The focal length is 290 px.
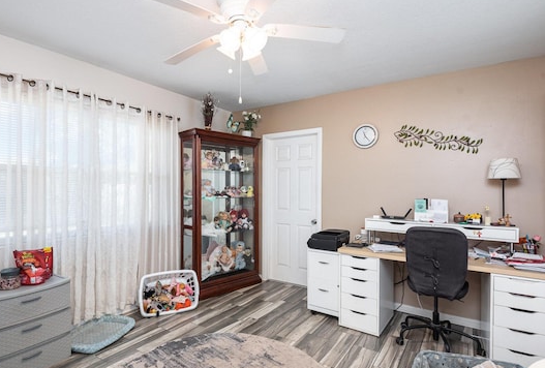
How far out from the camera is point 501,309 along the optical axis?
7.78ft

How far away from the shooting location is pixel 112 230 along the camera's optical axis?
2841 mm

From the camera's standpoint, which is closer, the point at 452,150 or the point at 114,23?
the point at 114,23

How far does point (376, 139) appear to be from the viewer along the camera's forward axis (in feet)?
11.6

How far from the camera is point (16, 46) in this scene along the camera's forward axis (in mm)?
2237

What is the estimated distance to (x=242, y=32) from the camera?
1638 millimetres

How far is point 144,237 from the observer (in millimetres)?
3190

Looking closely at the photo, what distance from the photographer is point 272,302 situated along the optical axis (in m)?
3.52

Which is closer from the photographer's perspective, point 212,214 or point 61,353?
point 61,353

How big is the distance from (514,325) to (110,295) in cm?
347

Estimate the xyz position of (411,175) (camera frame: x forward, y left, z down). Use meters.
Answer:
(3.35, -1.50, -0.09)

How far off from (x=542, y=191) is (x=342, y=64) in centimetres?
210

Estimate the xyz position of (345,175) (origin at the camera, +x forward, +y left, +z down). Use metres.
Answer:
(3.75, -0.90, -0.11)

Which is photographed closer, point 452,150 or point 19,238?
point 19,238

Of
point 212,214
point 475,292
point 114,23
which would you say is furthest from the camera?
point 212,214

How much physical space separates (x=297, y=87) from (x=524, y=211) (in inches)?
99.7

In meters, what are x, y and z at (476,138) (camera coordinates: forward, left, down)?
(3.05, -1.98, -0.45)

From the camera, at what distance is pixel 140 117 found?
315 centimetres

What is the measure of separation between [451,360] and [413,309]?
106 cm

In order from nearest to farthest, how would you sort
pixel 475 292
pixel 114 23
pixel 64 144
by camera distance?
pixel 114 23 < pixel 64 144 < pixel 475 292

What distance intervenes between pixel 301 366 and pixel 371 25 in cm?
224

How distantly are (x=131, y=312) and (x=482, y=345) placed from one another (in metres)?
3.32

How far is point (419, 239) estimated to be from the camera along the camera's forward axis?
2537mm
